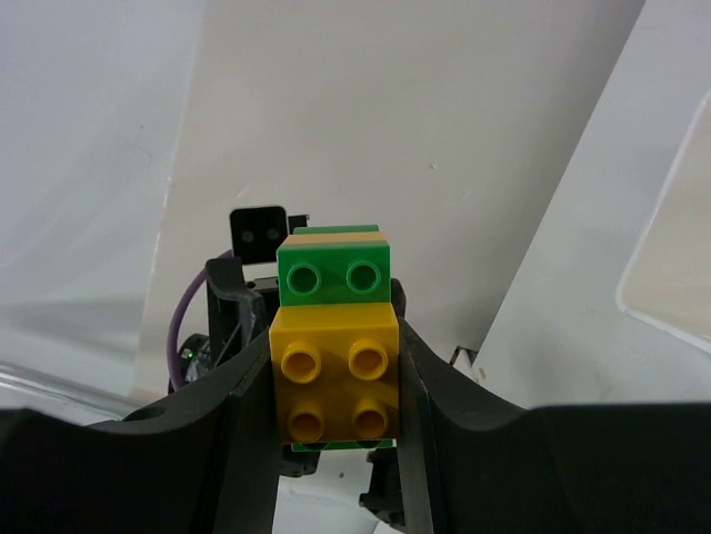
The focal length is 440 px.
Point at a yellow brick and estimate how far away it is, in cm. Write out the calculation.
Position in the image: (337, 373)
Endpoints: (332, 305), (338, 439)
Size in pixels = sqrt((338 - 332)^2 + (439 - 305)^2) = 134 px
Actual size: about 3.6 cm
Depth = focal length * actual size / size in pixels = 440 * 3.6 / 134 = 11.8 cm
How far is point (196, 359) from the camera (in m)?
0.325
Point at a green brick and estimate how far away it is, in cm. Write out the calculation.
Position in the image: (333, 276)
Endpoints: (278, 275), (389, 271)
Size in pixels = sqrt((389 - 278)^2 + (275 - 271)^2) = 111 px
Actual size: about 3.2 cm
Depth = focal length * actual size / size in pixels = 440 * 3.2 / 111 = 12.7 cm
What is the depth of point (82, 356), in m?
0.847
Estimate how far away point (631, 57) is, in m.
0.521
